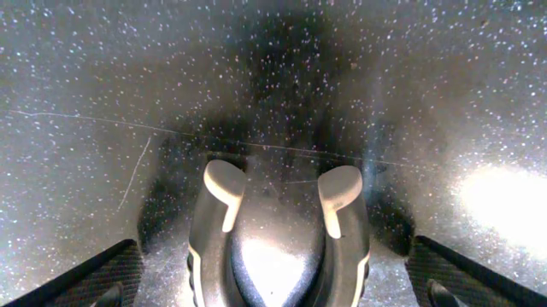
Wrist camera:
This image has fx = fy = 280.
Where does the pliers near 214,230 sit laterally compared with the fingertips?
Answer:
left by 14 mm
